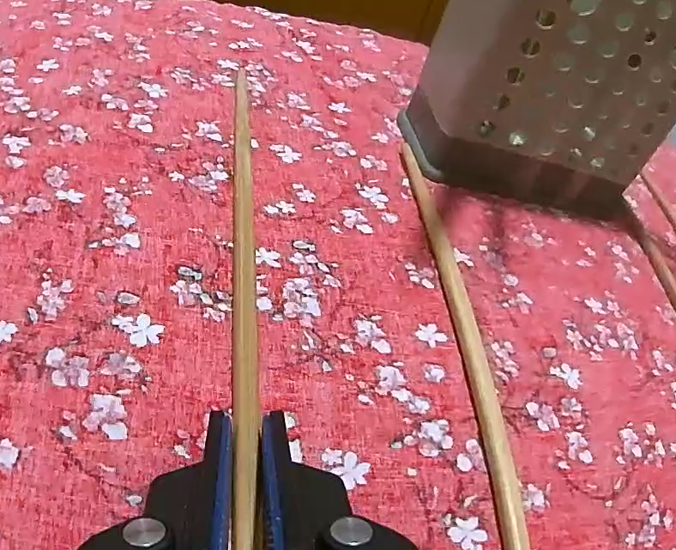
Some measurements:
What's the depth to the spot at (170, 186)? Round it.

18 centimeters.

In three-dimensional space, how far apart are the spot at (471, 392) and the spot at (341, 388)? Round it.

4 centimeters.

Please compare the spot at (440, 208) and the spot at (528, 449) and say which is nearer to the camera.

The spot at (528, 449).

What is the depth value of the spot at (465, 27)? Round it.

20 centimeters.

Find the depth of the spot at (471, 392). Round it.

16 centimeters.

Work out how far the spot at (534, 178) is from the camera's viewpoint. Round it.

25 centimeters.

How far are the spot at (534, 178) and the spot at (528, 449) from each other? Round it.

14 centimeters.

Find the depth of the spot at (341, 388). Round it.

15 centimeters.

